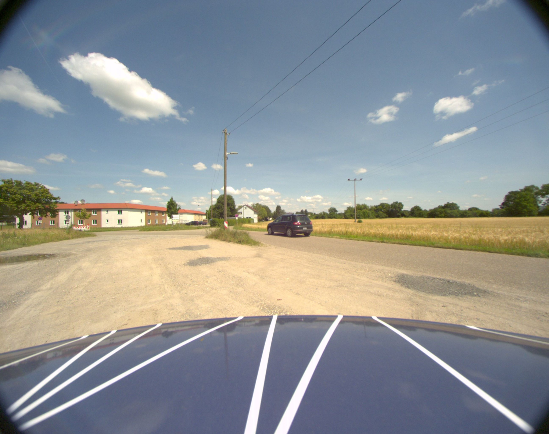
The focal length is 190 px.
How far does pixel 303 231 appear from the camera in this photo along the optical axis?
12406 millimetres

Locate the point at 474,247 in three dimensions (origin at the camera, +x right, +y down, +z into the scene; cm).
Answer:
(888, 125, 860)

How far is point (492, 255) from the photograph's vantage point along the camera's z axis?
23.0 feet

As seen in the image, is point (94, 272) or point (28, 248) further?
point (28, 248)

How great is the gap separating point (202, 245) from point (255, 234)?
6.03 m

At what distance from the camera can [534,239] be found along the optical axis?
750 cm

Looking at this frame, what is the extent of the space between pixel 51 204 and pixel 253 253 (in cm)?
5070

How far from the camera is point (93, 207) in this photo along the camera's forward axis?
55083mm

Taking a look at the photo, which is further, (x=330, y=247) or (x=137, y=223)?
(x=137, y=223)

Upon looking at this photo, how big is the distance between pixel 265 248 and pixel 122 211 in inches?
2600

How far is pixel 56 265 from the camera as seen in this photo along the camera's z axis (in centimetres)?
779

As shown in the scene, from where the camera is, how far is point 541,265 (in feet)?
18.4

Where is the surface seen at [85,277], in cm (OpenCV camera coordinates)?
(-581, 179, 588)

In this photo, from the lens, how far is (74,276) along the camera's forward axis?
603 cm

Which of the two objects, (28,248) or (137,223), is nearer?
(28,248)

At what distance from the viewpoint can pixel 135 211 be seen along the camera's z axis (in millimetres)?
57379

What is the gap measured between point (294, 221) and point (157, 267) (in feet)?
28.4

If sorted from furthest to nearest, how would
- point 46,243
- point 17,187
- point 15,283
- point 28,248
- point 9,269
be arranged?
1. point 17,187
2. point 46,243
3. point 28,248
4. point 9,269
5. point 15,283

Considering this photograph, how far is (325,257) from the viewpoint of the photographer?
7.67 metres

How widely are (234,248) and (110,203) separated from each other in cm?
6799

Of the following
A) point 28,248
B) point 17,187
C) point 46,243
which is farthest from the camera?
point 17,187

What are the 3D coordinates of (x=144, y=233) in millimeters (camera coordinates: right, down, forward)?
(-19065, 2070, 28013)

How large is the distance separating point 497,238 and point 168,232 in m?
31.9
